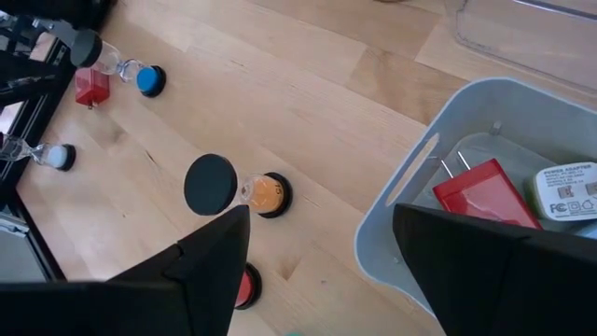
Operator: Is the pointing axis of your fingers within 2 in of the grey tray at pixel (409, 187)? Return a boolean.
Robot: False
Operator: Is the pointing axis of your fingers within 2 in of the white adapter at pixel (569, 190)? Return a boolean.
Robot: False
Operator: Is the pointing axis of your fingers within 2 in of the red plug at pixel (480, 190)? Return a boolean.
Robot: False
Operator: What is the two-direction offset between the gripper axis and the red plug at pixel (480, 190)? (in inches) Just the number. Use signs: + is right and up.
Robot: (4.5, -1.2)
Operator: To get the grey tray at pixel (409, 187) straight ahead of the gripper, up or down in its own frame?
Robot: down
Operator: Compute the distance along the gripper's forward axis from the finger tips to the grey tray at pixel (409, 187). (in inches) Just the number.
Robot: 4.1
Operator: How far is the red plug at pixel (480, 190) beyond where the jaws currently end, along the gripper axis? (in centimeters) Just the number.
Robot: 8.9
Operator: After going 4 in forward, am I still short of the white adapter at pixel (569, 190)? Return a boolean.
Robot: False
